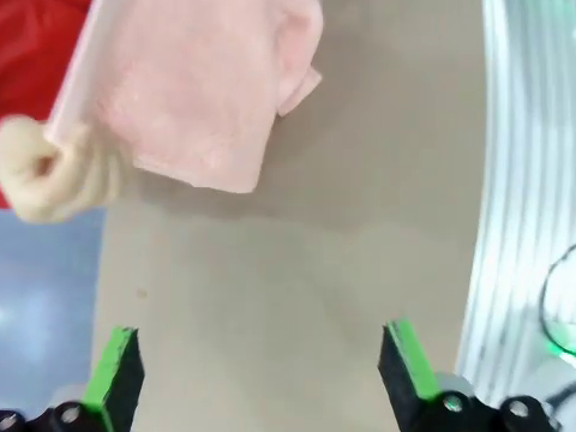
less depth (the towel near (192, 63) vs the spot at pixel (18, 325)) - the towel near (192, 63)
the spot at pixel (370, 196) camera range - 59 cm
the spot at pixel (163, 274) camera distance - 68 cm
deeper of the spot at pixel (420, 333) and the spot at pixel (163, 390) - the spot at pixel (163, 390)
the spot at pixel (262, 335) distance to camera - 62 cm
